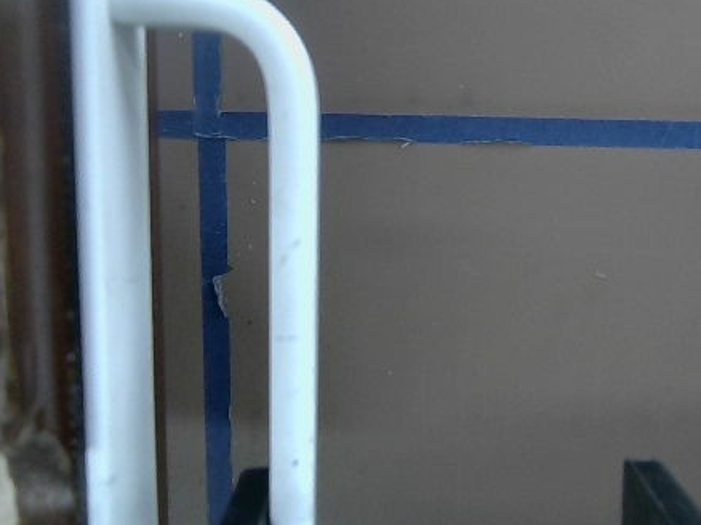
Prompt: Which is closer: the white bar handle at (x=288, y=239), pixel (x=680, y=95)?
A: the white bar handle at (x=288, y=239) B: pixel (x=680, y=95)
Response: A

Prompt: Which is closer: pixel (x=514, y=253), pixel (x=85, y=252)?
A: pixel (x=514, y=253) B: pixel (x=85, y=252)
Response: B

Prompt: Which is closer: pixel (x=471, y=250), pixel (x=0, y=138)?
A: pixel (x=0, y=138) B: pixel (x=471, y=250)
Response: A

Prompt: What's the z-distance of pixel (x=354, y=90) from the camera?
A: 44.1 cm B: 25.9 cm
Response: B

Prompt: Based on this photo, what's the distance between the white bar handle at (x=288, y=239) and pixel (x=85, y=252)?
A: 1.0 cm B: 1.9 cm C: 3.9 cm
Response: C

Prompt: Report the depth value at pixel (x=583, y=63).
A: 53.0 cm B: 25.3 cm
Response: B

Prompt: How far does pixel (x=354, y=90) sit from pixel (x=471, y=250)?
A: 3.5 cm B: 7.2 cm C: 14.8 cm D: 1.7 cm
Response: B

